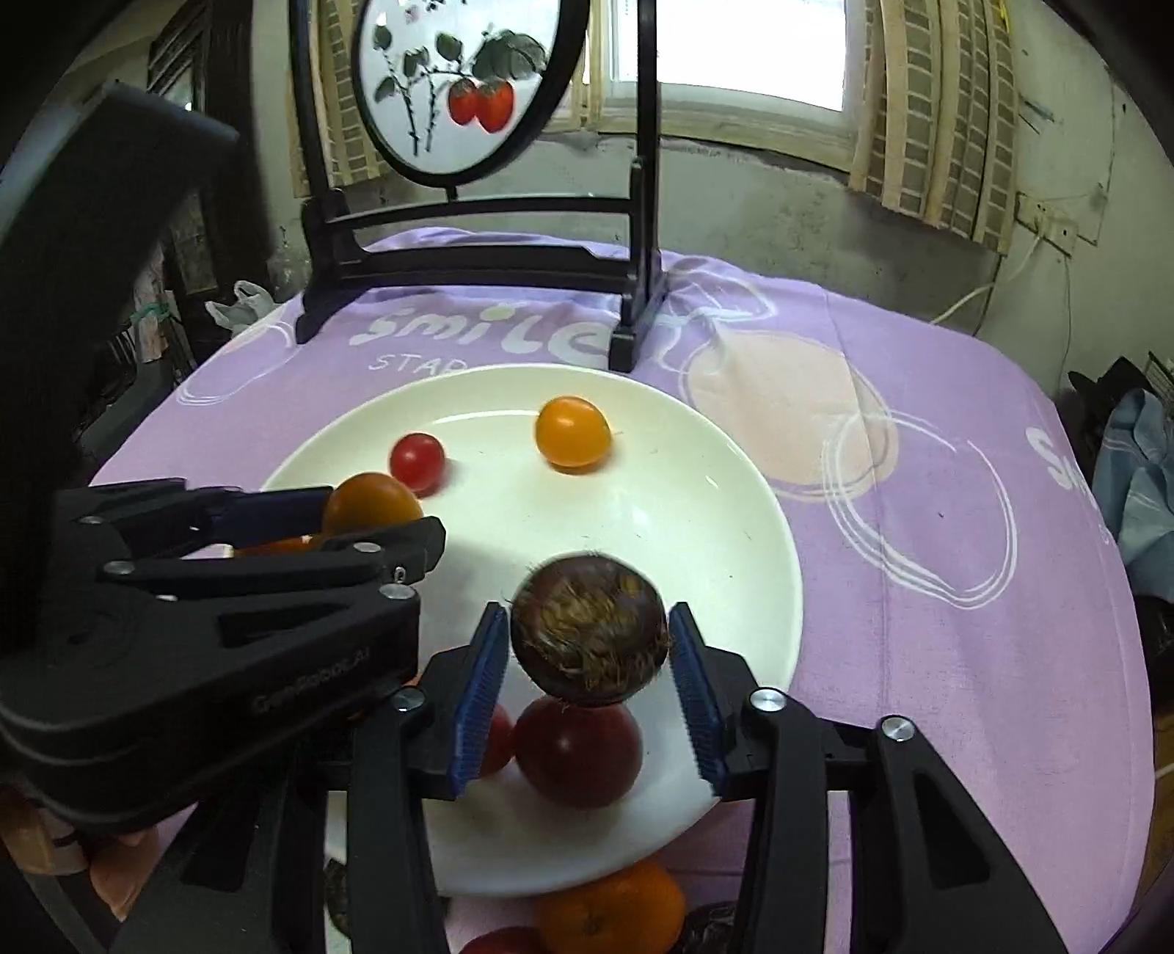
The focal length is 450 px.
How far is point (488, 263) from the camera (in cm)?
35.7
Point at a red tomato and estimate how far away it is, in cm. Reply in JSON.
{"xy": [417, 455], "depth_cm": 21.1}
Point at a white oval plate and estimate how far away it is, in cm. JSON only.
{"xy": [679, 505], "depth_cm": 21.1}
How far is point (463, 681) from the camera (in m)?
0.081
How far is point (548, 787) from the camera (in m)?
0.112
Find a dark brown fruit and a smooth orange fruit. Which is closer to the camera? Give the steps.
Dark brown fruit: pixel (588, 630), depth ≈ 10.4 cm
Smooth orange fruit: pixel (572, 432), depth ≈ 21.6 cm
Depths: 10.4 < 21.6
Closer: dark brown fruit
